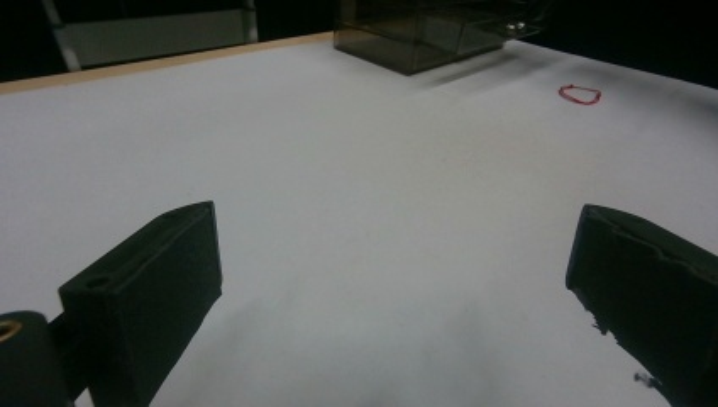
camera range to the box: 413mm
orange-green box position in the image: not in the image
